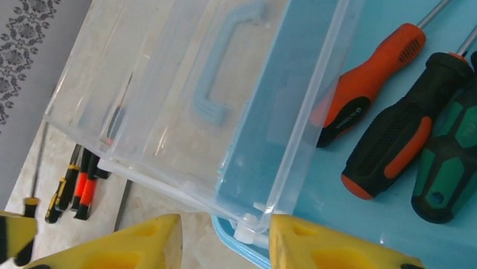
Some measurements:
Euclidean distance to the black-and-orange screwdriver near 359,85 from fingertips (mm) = 156
